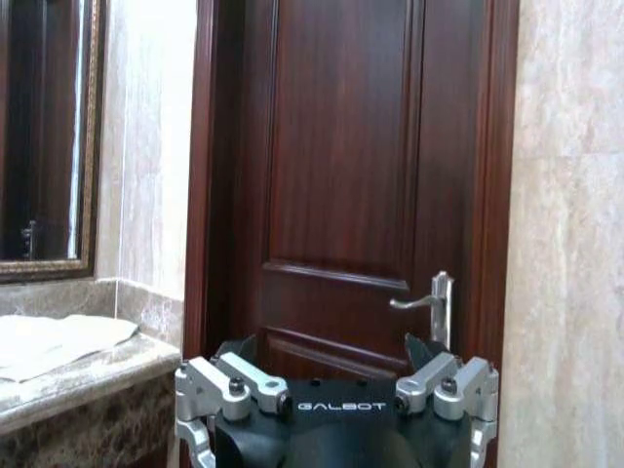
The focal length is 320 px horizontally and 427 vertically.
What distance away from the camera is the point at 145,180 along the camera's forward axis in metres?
1.075

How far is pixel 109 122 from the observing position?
109.7 centimetres

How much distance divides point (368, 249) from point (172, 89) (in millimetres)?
749

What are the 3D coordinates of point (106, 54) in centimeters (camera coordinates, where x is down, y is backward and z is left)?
(-46.8, -106.5, 70.4)

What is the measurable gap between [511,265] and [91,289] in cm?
120.3

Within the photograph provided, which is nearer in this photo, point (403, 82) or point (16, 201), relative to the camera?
point (403, 82)

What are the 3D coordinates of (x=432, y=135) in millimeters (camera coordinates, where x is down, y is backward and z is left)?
(-175, -713, -265)

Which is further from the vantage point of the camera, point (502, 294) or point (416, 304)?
point (416, 304)

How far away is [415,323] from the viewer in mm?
726

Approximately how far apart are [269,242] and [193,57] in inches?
19.58

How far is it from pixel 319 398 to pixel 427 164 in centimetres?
66.5

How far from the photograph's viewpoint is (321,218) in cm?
85.5

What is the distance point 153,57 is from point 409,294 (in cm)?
101.4

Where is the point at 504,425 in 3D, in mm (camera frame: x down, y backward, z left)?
(246, -551, -333)

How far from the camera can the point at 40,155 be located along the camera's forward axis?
1.679 m

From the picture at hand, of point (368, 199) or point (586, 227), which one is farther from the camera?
point (368, 199)

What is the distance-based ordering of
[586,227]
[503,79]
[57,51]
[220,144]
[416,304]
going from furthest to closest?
[57,51]
[220,144]
[416,304]
[503,79]
[586,227]

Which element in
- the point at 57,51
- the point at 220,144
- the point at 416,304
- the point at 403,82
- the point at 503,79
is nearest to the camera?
the point at 503,79

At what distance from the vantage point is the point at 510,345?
55.0 centimetres

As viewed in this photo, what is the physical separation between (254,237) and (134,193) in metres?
0.487

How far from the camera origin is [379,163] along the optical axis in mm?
776

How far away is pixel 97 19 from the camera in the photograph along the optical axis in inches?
40.45

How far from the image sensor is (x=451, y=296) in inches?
26.76
